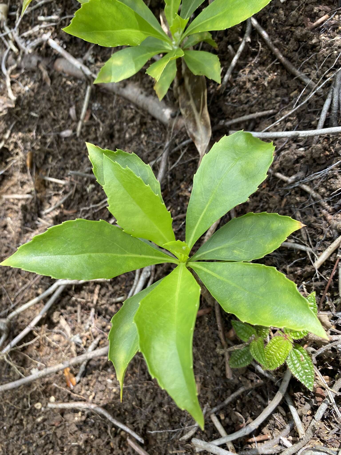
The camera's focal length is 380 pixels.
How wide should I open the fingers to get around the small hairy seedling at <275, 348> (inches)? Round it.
About 2 in.

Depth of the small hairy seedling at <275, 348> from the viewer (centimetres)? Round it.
About 25 cm.

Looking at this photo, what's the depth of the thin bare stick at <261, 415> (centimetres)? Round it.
About 27 cm.

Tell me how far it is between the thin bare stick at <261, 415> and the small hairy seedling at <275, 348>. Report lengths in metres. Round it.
About 0.05 m.

